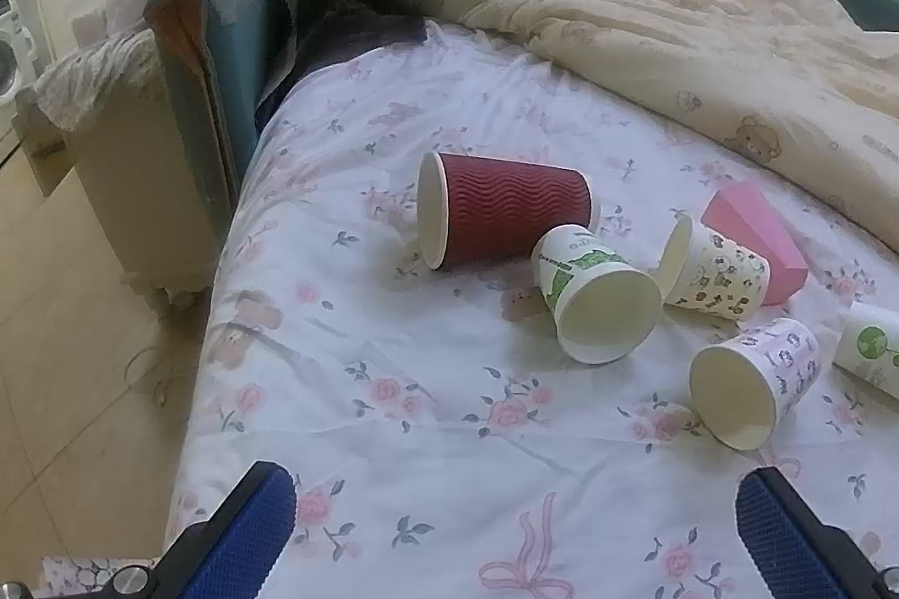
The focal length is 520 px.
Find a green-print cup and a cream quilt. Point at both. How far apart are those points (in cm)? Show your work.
Green-print cup: pixel (602, 302), depth ≈ 30.9 cm
Cream quilt: pixel (705, 24), depth ≈ 70.6 cm
Offset in the image plane ≈ 53.6 cm
Depth offset = 70.6 − 30.9 = 39.7 cm
Total distance = √(offset in the image plane² + depth offset²) = √(53.6² + 39.7²) = 66.7 cm
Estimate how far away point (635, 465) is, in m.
0.290
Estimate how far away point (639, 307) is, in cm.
32.0
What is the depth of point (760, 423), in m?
0.274
